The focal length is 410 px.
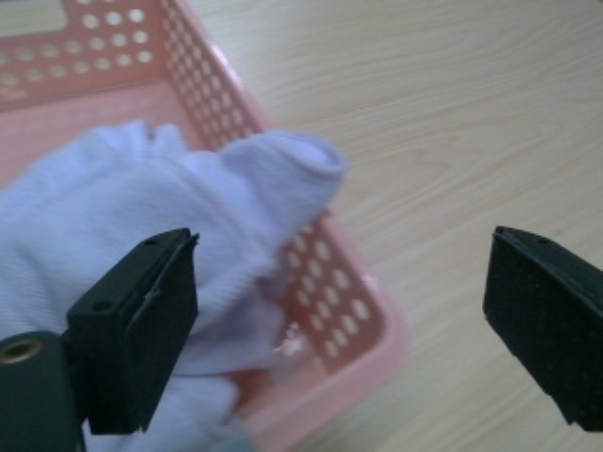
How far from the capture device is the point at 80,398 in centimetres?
6.6

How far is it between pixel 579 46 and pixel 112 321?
1.912 feet

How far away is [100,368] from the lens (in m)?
0.07

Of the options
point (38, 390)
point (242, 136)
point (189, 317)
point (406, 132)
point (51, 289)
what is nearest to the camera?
point (38, 390)

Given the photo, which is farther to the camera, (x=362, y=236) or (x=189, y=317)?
(x=362, y=236)

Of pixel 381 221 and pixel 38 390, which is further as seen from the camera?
pixel 381 221

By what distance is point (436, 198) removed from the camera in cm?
30.3

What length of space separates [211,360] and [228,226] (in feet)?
0.20

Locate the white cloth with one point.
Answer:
[91,245]

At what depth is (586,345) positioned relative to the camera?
0.222ft

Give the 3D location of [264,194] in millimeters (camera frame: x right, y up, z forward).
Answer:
(-16, 13, 178)

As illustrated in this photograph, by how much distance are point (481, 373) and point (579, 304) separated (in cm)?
18.7

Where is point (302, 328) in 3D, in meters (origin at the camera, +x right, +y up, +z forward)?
(0.001, -0.057, 0.225)

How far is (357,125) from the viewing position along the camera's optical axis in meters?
0.34

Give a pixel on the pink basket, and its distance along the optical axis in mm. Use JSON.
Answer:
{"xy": [345, 311], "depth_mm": 178}

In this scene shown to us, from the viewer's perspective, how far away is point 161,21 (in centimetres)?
29.1

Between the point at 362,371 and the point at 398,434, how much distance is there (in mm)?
94

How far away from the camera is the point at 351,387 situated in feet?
0.45

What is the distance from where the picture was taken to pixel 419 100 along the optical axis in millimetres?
367
